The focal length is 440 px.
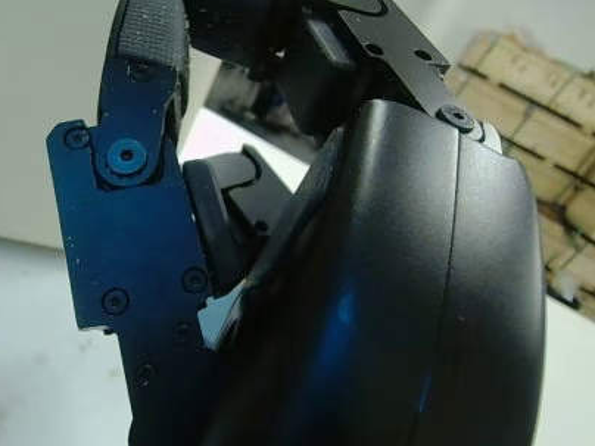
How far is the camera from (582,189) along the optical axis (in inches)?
106.83

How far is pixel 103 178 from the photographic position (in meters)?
0.069

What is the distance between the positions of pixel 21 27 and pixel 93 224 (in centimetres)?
15.7

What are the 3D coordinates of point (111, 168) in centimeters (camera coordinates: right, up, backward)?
(-3.1, 0.9, -7.0)

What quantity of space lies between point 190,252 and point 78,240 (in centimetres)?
1.8

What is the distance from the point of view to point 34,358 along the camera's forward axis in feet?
0.618

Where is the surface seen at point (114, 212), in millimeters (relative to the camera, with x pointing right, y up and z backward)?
(-30, 2, -69)

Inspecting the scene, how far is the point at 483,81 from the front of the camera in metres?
2.661

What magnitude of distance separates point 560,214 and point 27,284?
3054 millimetres

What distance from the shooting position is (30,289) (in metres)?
0.214

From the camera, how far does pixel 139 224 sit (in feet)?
0.228

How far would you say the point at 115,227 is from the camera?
0.069 metres

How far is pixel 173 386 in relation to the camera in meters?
0.067

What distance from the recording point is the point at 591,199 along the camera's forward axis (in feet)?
8.793

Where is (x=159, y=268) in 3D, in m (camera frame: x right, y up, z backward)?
(-0.022, -0.007, -0.069)
